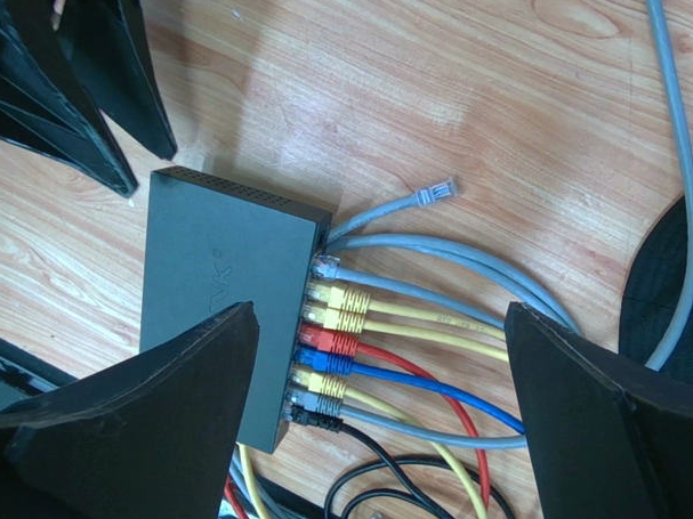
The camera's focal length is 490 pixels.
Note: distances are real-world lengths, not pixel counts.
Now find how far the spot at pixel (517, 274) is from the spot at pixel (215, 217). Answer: Approx. 0.167 m.
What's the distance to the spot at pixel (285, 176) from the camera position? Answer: Approx. 0.297 m.
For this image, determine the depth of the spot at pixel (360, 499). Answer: Approx. 0.346 m.
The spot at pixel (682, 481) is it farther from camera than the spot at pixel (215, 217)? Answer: No.
